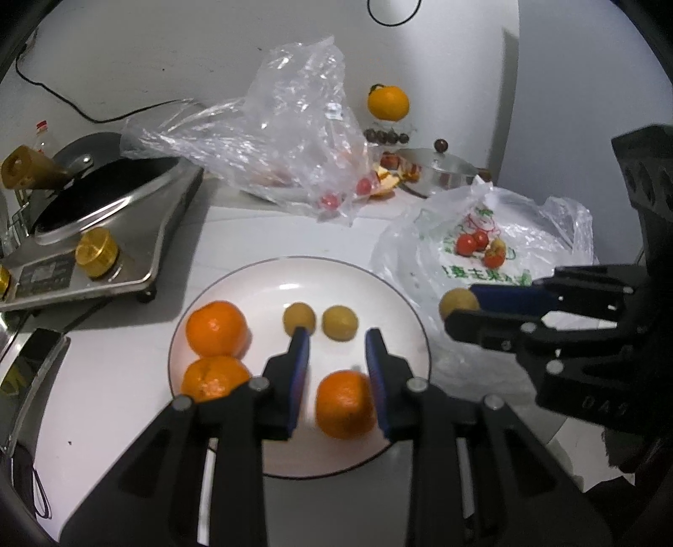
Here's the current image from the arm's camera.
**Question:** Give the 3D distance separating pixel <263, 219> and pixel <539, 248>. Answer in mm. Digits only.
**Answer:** 410

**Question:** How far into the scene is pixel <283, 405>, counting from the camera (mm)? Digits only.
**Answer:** 75

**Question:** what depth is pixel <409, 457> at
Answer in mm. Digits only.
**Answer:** 127

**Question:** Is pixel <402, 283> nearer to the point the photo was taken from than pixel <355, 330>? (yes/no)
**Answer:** No

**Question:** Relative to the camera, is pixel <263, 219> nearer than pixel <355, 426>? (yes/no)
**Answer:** No

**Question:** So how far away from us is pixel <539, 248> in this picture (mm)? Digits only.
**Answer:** 290

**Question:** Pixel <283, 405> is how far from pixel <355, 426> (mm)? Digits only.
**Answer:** 59

